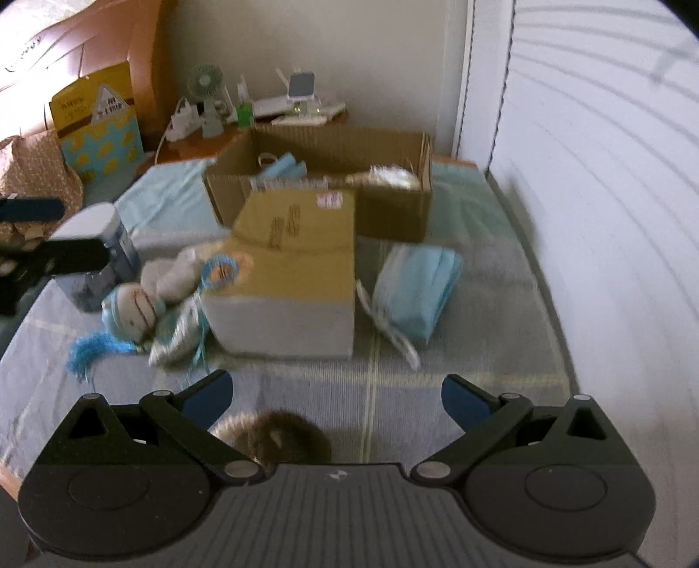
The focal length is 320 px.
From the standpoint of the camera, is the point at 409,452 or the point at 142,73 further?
the point at 142,73

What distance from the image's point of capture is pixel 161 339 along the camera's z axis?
0.224 metres

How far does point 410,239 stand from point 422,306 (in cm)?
11.1

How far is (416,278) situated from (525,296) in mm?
112

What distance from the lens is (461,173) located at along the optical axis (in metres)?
0.411

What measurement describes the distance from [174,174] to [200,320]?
0.370 metres

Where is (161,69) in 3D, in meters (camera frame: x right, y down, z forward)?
(-0.507, -0.671, 0.663)

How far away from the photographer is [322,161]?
0.390 metres

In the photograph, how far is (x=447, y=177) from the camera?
0.401 m

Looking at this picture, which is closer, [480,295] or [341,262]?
[341,262]

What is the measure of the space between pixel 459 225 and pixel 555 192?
0.111 m

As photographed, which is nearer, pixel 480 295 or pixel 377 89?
pixel 480 295

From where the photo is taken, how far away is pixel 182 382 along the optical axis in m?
0.214

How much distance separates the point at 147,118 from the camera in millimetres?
718

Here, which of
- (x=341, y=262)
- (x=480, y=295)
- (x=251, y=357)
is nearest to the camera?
(x=341, y=262)

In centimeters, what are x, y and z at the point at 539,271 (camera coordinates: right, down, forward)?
(21.1, -3.1, 29.2)

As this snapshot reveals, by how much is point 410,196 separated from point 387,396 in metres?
0.165

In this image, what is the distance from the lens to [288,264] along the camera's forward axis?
0.664 ft

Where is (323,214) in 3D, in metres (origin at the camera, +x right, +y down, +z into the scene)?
(-0.010, -0.065, 0.239)

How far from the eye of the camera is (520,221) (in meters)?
0.349

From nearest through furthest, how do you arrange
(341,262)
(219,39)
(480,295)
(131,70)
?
(341,262) → (480,295) → (131,70) → (219,39)

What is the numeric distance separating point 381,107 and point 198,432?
1007 millimetres

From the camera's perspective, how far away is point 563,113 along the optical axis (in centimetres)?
21.8
